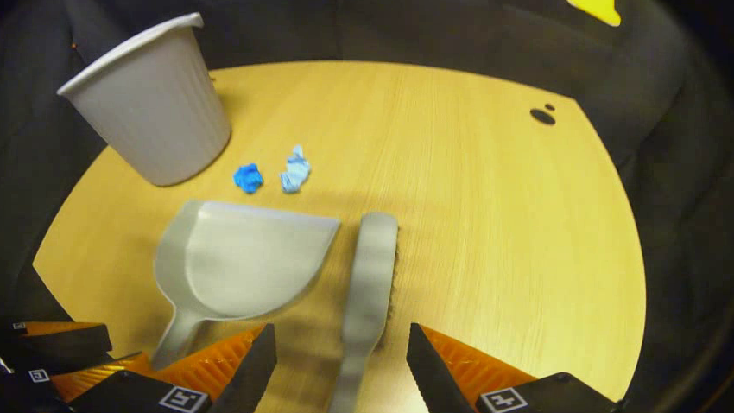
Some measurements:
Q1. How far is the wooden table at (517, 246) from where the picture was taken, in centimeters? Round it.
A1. 32 cm

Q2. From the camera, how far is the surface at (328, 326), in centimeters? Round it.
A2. 26 cm

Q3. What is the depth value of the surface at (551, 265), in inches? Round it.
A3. 12 in

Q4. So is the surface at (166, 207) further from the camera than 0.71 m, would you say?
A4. no

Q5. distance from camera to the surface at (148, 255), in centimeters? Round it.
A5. 31 cm

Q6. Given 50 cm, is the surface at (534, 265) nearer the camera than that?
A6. yes

